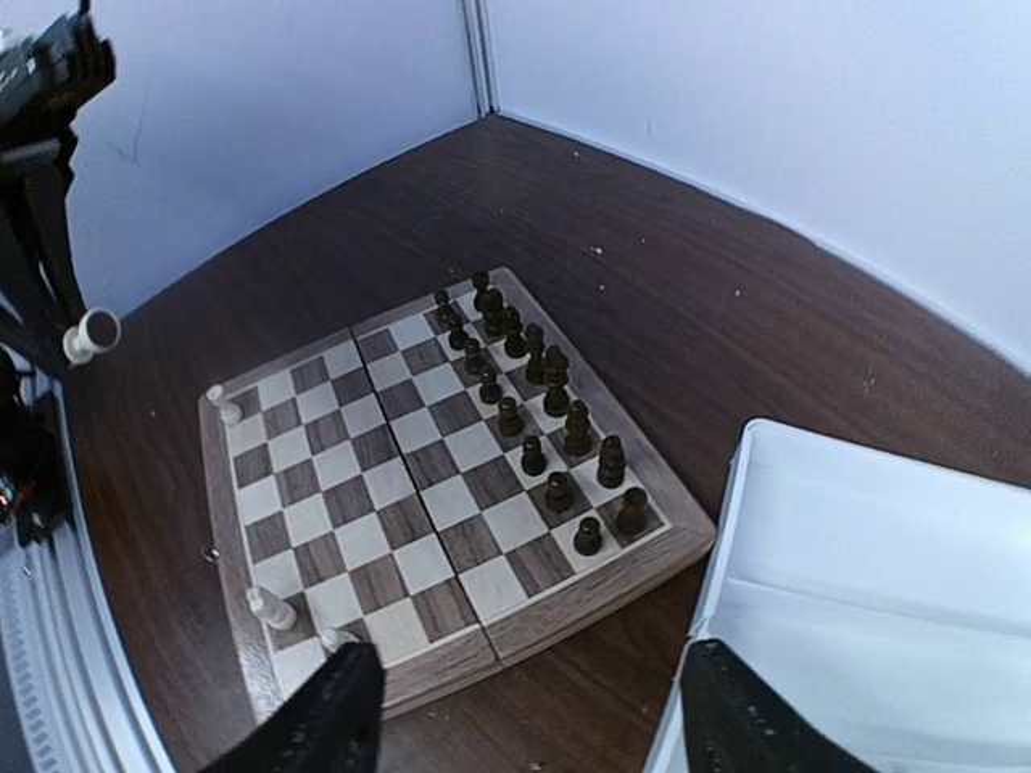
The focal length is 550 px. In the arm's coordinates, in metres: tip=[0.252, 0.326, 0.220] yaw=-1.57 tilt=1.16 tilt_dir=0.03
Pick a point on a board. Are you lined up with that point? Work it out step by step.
Board: at (371, 495)
Where the gripper would land if it went straight down: (563, 750)
Gap right in the picture ≈ -0.113 m
Gap up in the picture ≈ 0.151 m
Picture right, in the arm's axes = (cos(yaw), sin(yaw)) = (cos(-1.57), sin(-1.57)) = (0.001, -1.000)
Picture up, in the arm's axes = (-sin(yaw), cos(yaw)) = (1.000, 0.001)
Move = gap right · picture right + gap up · picture up = -0.113 · (0.001, -1.000) + 0.151 · (1.000, 0.001) = (0.151, 0.113) m
New position = tip + move = (0.252, 0.326) + (0.151, 0.113) = (0.403, 0.439) m
Distance to move = √(0.151² + 0.113²) = 0.189 m
Lined up (within 0.02 m)? 0.189 ≥ 0.02, so no
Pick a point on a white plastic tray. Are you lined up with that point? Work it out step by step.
White plastic tray: at (867, 580)
Where the gripper would land if it went straight down: (563, 750)
Gap right in the picture ≈ 0.196 m
Gap up in the picture ≈ 0.075 m
Picture right, in the arm's axes = (cos(yaw), sin(yaw)) = (cos(-1.57), sin(-1.57)) = (0.001, -1.000)
Picture up, in the arm's axes = (-sin(yaw), cos(yaw)) = (1.000, 0.001)
Move = gap right · picture right + gap up · picture up = 0.196 · (0.001, -1.000) + 0.075 · (1.000, 0.001) = (0.075, -0.196) m
New position = tip + move = (0.252, 0.326) + (0.075, -0.196) = (0.327, 0.130) m
Distance to move = √(0.075² + (-0.196)²) = 0.210 m
Lined up (within 0.02 m)? 0.210 ≥ 0.02, so no
